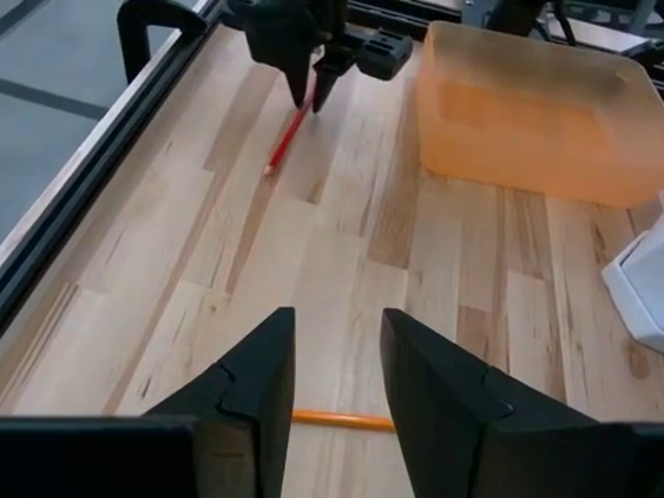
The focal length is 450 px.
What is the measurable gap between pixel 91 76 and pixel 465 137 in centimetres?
179.6

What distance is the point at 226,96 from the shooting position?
1.567 feet

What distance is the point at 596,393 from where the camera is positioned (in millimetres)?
357

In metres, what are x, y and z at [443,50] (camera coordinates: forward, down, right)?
(0.537, -0.234, 0.130)

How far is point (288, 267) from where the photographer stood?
0.37m

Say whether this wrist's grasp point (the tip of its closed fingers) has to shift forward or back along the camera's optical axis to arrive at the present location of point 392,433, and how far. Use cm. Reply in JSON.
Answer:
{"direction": "forward", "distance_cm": 19.9}

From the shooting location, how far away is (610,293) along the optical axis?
0.41 metres

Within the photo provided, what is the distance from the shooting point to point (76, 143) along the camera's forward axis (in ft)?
4.97

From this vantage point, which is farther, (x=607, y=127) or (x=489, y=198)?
(x=607, y=127)

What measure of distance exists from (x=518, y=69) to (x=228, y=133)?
36.0 cm

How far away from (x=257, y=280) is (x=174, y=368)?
93mm

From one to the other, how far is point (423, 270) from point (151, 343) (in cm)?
22.9

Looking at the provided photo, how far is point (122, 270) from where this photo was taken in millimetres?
338

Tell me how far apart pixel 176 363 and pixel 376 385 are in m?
0.14

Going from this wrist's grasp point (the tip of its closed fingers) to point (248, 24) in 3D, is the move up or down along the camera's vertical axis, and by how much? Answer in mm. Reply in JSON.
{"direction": "up", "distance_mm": 203}

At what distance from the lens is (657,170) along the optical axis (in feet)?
1.43

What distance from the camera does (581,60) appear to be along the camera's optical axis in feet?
1.77

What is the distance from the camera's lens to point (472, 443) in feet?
0.21

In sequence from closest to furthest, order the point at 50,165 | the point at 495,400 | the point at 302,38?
the point at 495,400 → the point at 302,38 → the point at 50,165

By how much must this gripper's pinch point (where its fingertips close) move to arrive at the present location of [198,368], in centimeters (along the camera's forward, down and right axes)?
(19.7, 6.4, -9.7)

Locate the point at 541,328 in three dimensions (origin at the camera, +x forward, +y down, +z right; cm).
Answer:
(38.3, 6.6, 17.4)

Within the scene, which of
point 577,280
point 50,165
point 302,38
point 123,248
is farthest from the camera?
point 50,165

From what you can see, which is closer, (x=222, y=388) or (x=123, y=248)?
(x=222, y=388)

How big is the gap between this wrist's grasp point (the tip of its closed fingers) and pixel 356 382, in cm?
22.9

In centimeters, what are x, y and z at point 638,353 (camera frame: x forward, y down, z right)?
(38.6, 8.7, 25.5)

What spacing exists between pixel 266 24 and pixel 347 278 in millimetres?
217

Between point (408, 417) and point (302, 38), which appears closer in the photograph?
point (408, 417)
